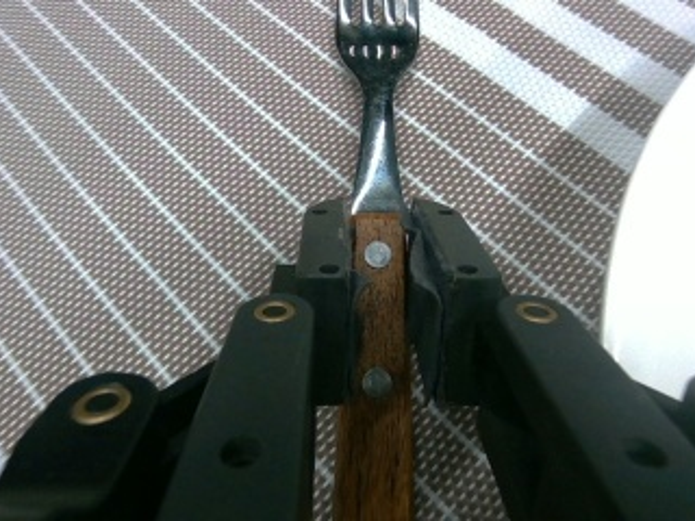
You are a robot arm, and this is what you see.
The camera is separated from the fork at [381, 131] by 12.0 cm.
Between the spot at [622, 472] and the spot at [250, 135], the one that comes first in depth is the spot at [622, 472].
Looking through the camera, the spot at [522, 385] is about 6.4 cm away.
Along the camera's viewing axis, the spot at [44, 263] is 12.0 cm out.
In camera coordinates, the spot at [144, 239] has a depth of 12.0 cm.
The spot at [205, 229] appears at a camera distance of 12.0 cm.
